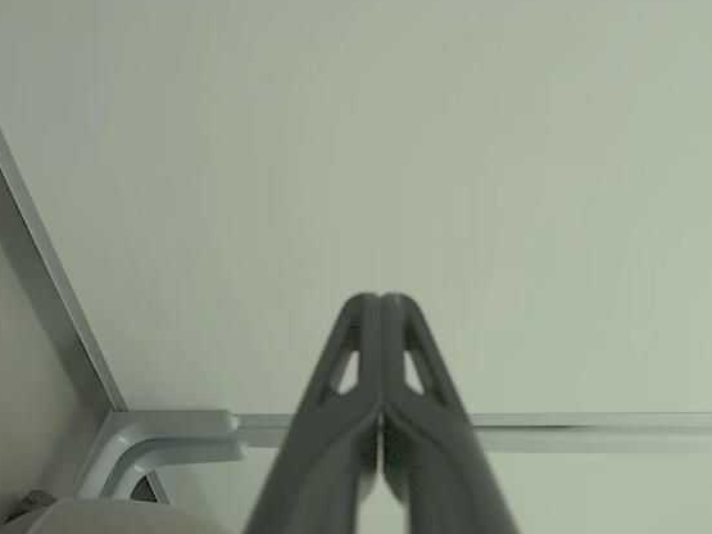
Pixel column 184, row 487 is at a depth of 1007 millimeters.
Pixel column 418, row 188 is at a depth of 639 millimeters.
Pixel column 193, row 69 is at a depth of 583 millimeters.
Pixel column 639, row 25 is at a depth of 519 millimeters.
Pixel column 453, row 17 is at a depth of 535 millimeters.
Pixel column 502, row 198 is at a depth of 635 millimeters.
